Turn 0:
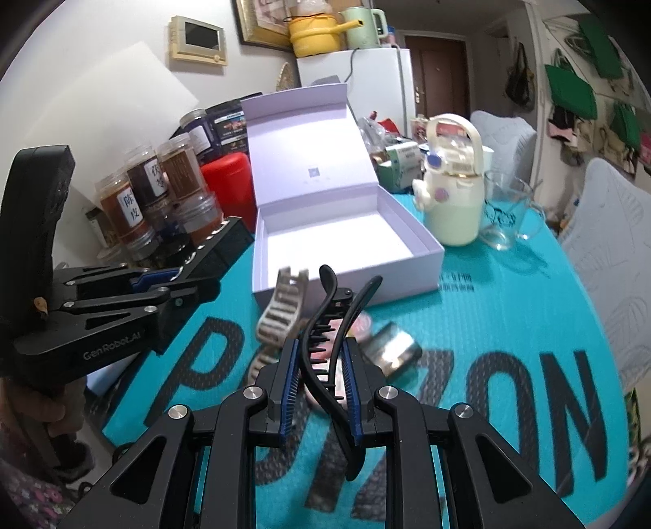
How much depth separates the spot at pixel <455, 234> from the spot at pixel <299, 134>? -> About 0.108 m
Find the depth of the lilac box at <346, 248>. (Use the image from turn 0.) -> About 0.383 m
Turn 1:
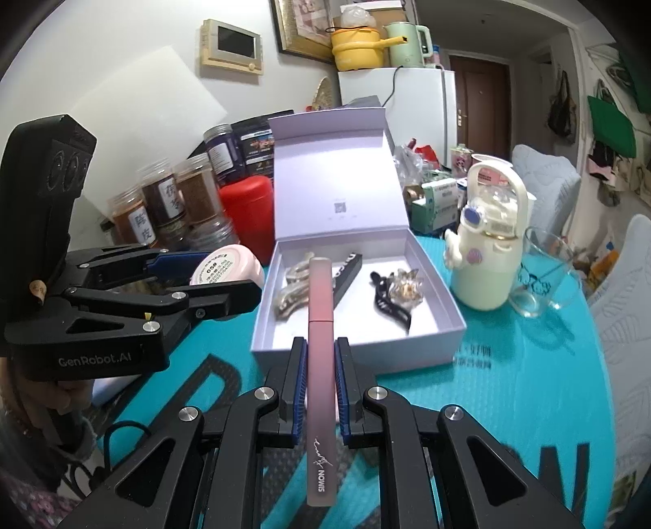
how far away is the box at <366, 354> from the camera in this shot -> About 0.236 m
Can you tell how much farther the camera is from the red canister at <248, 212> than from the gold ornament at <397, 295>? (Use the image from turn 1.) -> About 0.078 m
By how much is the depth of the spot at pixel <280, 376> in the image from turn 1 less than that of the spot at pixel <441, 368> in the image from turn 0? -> 0.125 m
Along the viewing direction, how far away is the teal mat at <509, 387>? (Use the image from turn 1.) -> About 0.204 m
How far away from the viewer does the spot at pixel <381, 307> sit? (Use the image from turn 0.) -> About 0.287 m
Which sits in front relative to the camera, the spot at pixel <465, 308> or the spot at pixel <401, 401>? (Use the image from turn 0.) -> The spot at pixel <401, 401>
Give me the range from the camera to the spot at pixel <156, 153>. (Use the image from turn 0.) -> About 0.307 m
